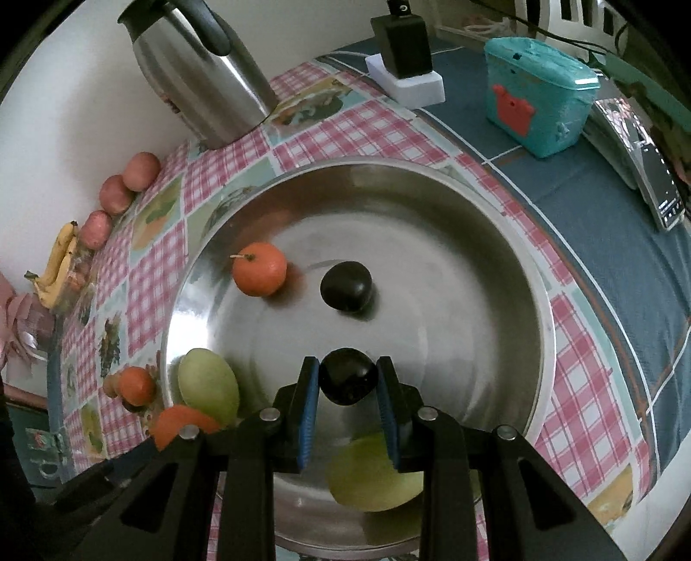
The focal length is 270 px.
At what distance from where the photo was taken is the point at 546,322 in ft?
0.293

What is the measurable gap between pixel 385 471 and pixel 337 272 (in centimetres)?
10.1

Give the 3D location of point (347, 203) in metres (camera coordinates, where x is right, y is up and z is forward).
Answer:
(0.002, 0.062, 0.168)

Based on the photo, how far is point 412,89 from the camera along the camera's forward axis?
0.182 m

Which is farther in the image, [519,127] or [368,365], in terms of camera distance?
[519,127]

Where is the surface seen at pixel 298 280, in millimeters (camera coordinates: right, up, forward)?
(-30, 11, 173)

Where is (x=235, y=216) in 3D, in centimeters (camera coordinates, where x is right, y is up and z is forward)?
(-7.7, 5.7, 17.1)

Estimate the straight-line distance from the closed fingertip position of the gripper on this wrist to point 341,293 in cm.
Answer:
3.9

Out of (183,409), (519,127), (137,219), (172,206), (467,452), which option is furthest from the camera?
(137,219)

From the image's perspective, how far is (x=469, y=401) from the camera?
0.117m

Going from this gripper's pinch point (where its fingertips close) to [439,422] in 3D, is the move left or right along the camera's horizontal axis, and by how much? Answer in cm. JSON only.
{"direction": "right", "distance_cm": 2.8}

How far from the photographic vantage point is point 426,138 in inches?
7.17

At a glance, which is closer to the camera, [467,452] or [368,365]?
[467,452]

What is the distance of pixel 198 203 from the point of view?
0.247 meters

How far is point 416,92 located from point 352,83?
0.107 metres

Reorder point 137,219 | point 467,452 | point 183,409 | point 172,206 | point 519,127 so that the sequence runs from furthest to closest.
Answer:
point 137,219 → point 172,206 → point 519,127 → point 183,409 → point 467,452

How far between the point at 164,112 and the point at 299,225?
1.328 ft

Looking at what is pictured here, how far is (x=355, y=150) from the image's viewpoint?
0.198 m

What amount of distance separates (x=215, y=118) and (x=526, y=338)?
0.365 m

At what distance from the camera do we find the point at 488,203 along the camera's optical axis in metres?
0.115

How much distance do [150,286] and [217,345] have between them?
0.140 metres

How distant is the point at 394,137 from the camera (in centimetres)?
19.1

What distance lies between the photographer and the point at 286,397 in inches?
3.54

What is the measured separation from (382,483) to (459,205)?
13.8 cm

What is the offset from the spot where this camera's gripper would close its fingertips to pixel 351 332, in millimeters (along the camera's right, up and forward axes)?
(3, 16, 22)

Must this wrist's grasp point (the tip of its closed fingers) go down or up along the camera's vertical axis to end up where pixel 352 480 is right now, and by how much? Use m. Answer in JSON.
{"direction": "down", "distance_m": 0.041}
